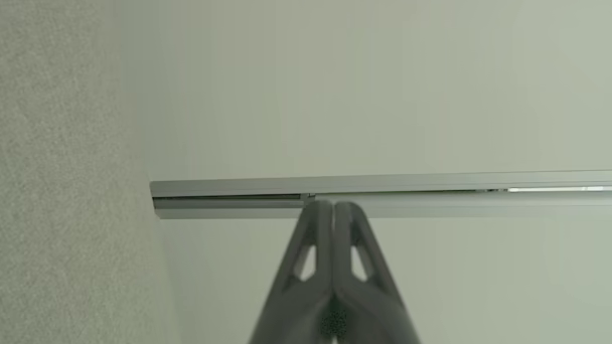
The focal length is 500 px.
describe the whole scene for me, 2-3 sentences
A grey two-fingered gripper points up from the bottom of the view with its tips together. Beyond it is a plain pale surface crossed by a long metallic strip with a dark slot along part of it. A textured grey-beige surface fills the left side.

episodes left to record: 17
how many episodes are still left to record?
17 episodes

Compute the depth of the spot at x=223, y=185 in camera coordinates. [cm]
76.0 centimeters.

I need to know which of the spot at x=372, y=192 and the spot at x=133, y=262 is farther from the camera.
The spot at x=372, y=192.

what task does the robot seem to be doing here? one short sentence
No clear task is visible; the closed gripper is just pointed toward a rail on a pale surface.

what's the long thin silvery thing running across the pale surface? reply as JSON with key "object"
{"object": "metal rail or track"}

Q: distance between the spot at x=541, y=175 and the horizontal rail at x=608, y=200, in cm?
10.5 centimeters.

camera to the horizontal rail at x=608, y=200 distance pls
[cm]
66.8 centimeters.

